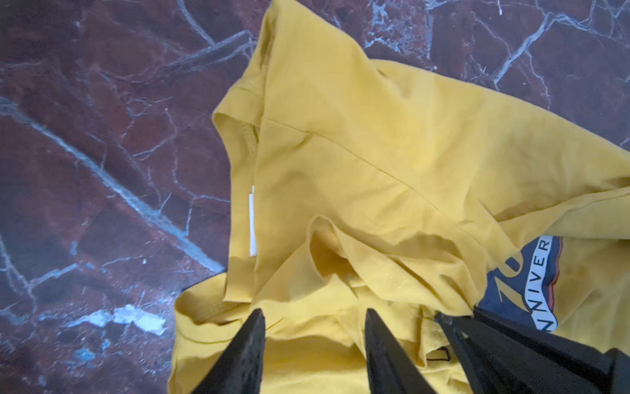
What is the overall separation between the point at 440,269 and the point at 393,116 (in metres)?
0.11

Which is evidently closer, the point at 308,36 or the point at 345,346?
the point at 308,36

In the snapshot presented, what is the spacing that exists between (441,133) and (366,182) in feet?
0.23

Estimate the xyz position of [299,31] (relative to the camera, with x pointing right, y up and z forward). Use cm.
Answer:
(-0.9, 9.5, 13.5)

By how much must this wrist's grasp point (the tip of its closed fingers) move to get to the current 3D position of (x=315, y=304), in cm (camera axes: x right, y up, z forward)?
(0.2, -1.5, 5.1)

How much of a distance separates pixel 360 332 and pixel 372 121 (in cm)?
14.4

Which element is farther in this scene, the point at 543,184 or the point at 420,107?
the point at 543,184

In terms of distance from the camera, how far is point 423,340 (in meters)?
0.17

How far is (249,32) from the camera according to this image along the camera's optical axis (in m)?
0.15

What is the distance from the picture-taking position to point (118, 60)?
0.442 feet

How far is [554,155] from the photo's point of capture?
7.61 inches

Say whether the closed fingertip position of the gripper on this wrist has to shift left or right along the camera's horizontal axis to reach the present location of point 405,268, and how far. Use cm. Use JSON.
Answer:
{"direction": "right", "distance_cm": 6.4}

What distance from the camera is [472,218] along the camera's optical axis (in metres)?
0.17

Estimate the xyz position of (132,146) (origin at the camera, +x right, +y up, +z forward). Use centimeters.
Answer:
(-11.4, 2.9, 13.9)

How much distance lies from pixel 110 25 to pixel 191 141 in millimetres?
77

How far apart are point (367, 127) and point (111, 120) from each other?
0.16 m

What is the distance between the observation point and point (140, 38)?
136mm

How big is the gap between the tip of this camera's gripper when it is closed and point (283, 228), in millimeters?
68

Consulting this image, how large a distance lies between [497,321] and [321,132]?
6.80 inches

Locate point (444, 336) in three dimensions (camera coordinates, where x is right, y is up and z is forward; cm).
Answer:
(10.1, -10.1, 17.0)

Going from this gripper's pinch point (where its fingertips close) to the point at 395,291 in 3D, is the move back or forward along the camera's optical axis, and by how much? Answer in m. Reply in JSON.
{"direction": "forward", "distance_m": 0.053}

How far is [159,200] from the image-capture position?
14.4 cm

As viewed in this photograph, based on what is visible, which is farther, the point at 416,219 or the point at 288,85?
the point at 416,219

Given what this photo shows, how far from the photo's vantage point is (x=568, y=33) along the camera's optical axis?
0.659 feet

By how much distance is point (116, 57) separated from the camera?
134mm
